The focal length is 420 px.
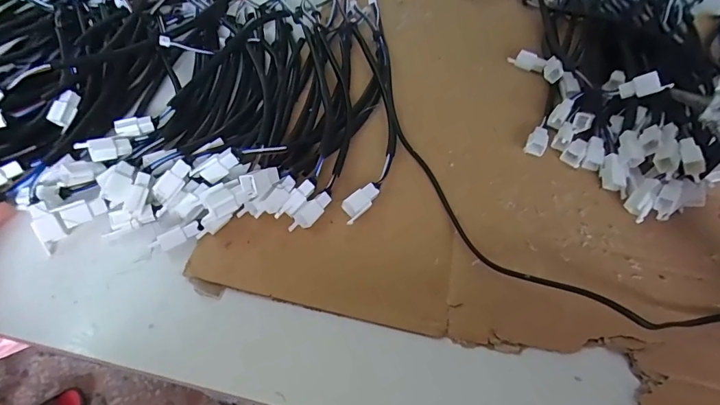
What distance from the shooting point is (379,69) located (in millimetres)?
436

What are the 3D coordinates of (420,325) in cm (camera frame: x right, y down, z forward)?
(4.1, 8.5, 28.8)

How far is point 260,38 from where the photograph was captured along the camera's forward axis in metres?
0.463

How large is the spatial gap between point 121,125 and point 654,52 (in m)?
0.533

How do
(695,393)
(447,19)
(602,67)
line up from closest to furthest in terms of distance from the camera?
1. (695,393)
2. (602,67)
3. (447,19)

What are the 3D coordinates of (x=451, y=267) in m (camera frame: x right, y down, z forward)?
(0.069, 0.049, 0.312)

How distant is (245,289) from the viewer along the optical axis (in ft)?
0.973

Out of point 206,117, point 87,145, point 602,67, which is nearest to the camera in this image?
point 87,145

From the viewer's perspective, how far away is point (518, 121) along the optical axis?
41.0cm

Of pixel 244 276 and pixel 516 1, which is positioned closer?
pixel 244 276

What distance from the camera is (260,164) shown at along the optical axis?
13.61 inches

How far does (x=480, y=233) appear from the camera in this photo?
32.6 centimetres

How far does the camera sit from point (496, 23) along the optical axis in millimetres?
513

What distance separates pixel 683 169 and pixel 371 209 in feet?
0.837

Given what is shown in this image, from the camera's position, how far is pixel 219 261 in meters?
0.306

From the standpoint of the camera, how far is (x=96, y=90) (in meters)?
0.386

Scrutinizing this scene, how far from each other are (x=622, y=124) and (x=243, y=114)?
35.4cm

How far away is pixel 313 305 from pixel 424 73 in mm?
281

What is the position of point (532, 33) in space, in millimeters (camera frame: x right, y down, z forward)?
(206, -201, 497)

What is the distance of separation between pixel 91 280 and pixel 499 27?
1.633 feet

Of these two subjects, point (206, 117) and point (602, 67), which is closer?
point (206, 117)

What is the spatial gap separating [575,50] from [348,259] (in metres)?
0.362
